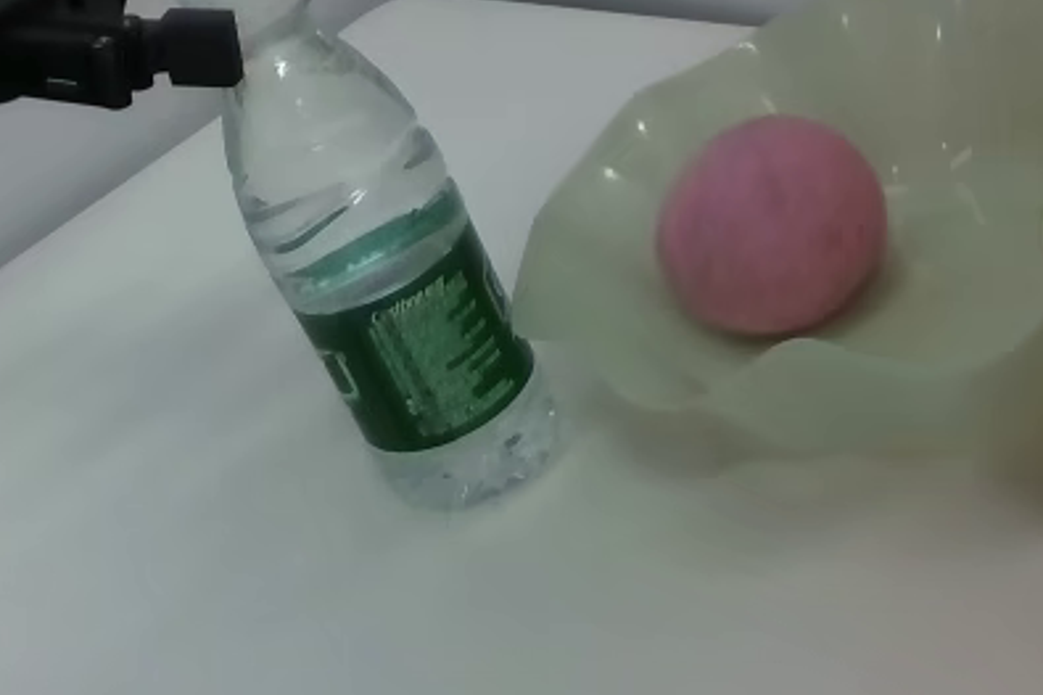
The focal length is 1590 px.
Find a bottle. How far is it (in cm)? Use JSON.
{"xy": [392, 252], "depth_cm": 44.3}
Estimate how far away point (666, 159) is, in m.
0.523
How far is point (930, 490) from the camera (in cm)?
41.4
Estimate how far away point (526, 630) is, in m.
0.443
